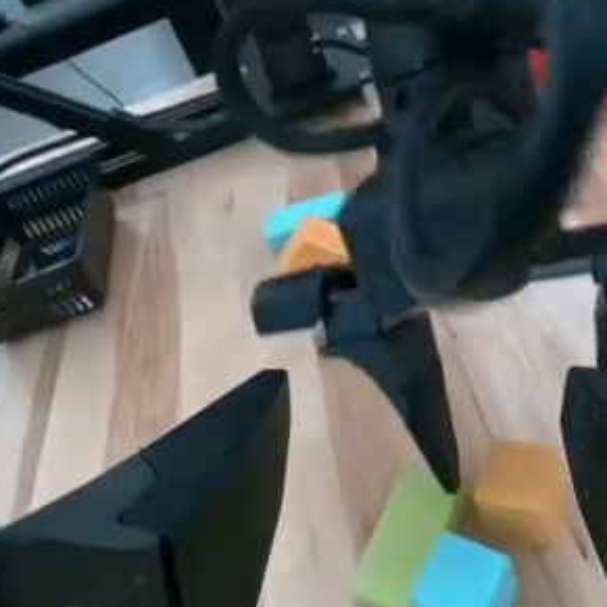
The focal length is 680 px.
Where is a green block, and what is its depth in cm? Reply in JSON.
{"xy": [420, 516], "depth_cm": 28.8}
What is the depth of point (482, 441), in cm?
32.5
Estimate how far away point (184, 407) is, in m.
0.400
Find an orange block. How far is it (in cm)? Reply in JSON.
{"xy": [520, 497], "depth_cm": 26.7}
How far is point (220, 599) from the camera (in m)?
0.073
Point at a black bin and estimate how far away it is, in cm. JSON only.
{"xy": [26, 282], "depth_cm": 46.2}
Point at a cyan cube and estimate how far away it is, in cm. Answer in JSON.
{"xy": [466, 589], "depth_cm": 24.8}
